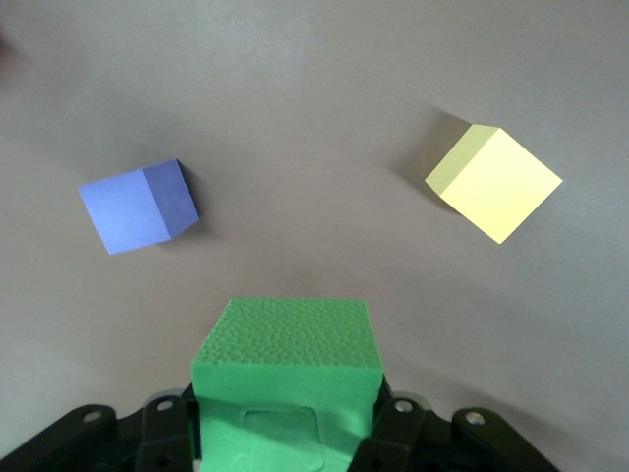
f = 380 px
Query: Suppose the image is mirrored top-to-bottom; is the light blue block at (142, 206) then positioned higher in it than the textured green foam cube at (287, 369)?
(A) no
(B) yes
Result: A
Query: If the textured green foam cube at (287, 369) and the light blue block at (142, 206) traded places, would the light blue block at (142, 206) then be on the left or right of the textured green foam cube at (287, 369) in the photo?
(A) left
(B) right
Result: B
Query: With col = 1 - int(2 * x / width), which index would the yellow block at (492, 181) get, column 0 or column 1?
(A) column 0
(B) column 1
Result: A
Query: Would pulling the textured green foam cube at (287, 369) toward the yellow block at (492, 181) mean dragging it to the left in the image?
(A) yes
(B) no
Result: B
